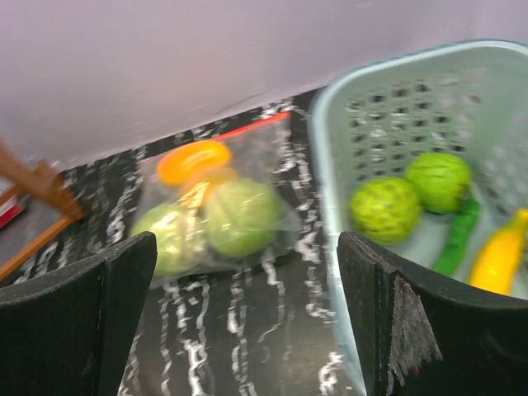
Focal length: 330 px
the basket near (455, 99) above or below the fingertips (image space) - Above
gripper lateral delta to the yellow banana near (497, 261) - Right 9 in
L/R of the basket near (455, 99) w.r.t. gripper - Right
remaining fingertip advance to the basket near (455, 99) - 8 in
